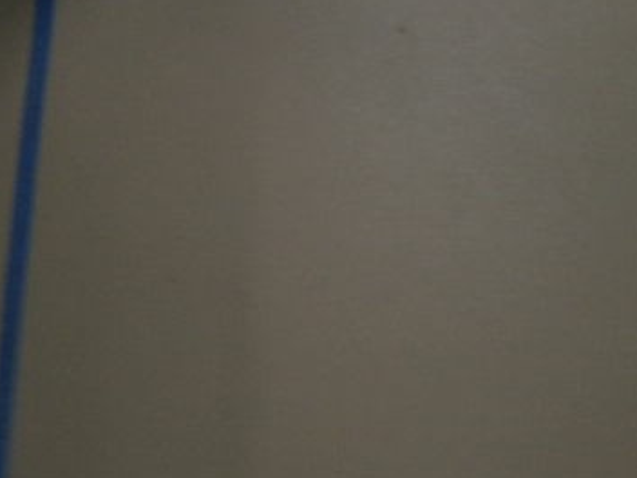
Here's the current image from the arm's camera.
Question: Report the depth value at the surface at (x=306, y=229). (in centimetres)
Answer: 40.4 centimetres

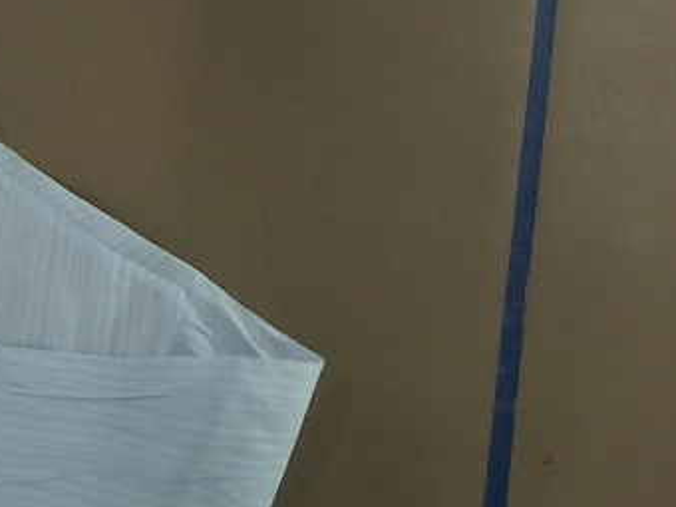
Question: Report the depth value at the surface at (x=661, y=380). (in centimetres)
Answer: 39.3 centimetres

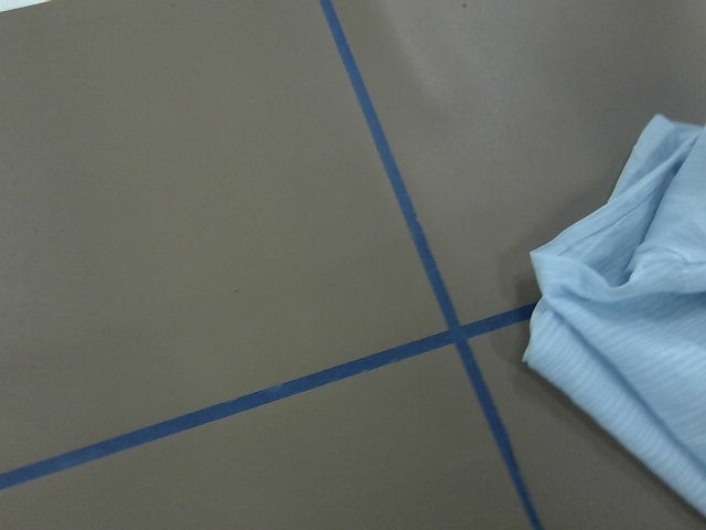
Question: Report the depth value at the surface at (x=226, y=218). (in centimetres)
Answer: 40.7 centimetres

